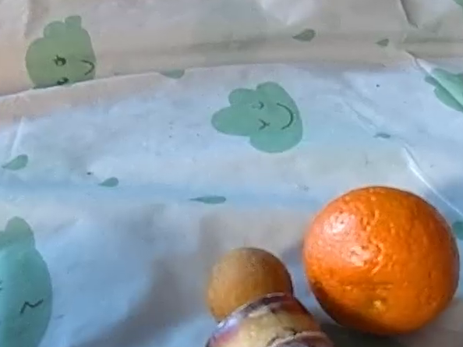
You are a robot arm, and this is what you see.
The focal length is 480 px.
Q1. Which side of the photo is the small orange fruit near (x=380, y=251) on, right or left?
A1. Right

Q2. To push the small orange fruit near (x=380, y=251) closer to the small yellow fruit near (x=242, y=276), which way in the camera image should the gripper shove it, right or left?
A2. Left

